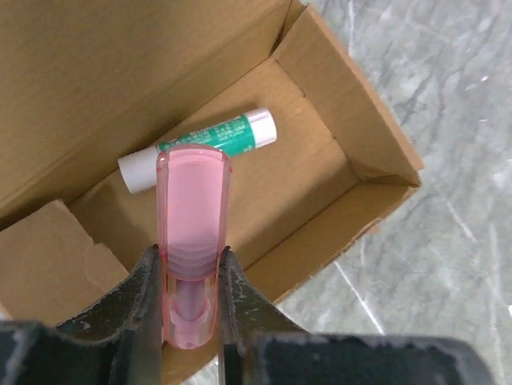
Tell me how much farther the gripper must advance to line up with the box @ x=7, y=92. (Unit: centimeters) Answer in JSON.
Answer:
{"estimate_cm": 3.2}
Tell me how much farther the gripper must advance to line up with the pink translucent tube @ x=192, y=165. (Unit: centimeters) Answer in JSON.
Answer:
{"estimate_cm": 1.3}
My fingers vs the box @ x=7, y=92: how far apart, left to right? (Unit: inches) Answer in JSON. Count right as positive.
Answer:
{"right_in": -2.5}
